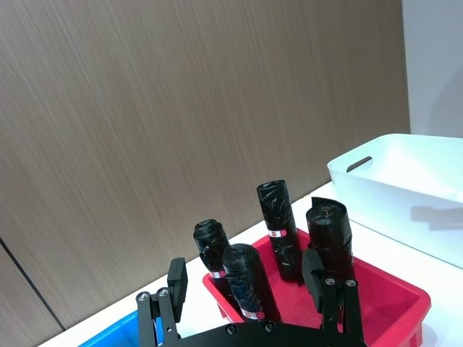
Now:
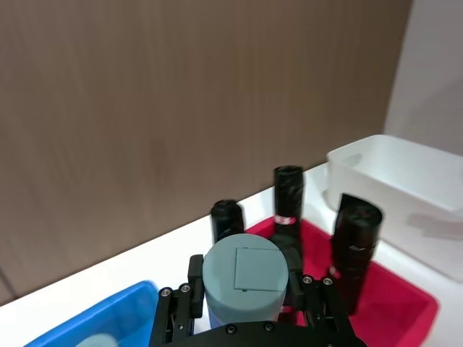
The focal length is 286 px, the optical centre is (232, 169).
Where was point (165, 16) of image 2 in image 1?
[147, 76]
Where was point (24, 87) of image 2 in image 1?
[47, 154]
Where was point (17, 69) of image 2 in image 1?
[40, 143]
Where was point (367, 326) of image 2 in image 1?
[370, 333]
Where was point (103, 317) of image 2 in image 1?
[116, 337]
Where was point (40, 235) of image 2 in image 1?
[75, 272]
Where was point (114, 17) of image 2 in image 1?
[106, 87]
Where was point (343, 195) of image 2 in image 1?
[313, 198]
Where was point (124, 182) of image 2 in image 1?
[139, 219]
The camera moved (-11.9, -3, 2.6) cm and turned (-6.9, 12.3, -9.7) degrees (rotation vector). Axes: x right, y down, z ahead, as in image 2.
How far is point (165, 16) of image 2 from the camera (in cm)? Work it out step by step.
Match in image 1: (147, 76)
Lens distortion: small
Without the rotation = (147, 76) rotated by (6.9, -12.3, 9.7) degrees = (91, 5)
Shift in x = 91 - 165 = -74 px
Pixels from centre = 91 - 232 = -141 px
Depth = (focal length * move right - pixels from centre * move ahead) / shift = (286 * (-11.9) - (-141) * 2.6) / (-74) = (-3403.4 - (-366.6)) / (-74) = -3036.8 / (-74) = 41.0 cm
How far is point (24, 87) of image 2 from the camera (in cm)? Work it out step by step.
Match in image 1: (47, 154)
Lens distortion: small
Without the rotation = (47, 154) rotated by (6.9, -12.3, 9.7) degrees = (-52, 69)
Shift in x = -52 - 24 = -76 px
Pixels from centre = -52 - 232 = -284 px
Depth = (focal length * move right - pixels from centre * move ahead) / shift = (286 * (-11.9) - (-284) * 2.6) / (-76) = (-3403.4 - (-738.4)) / (-76) = -2665 / (-76) = 35.1 cm
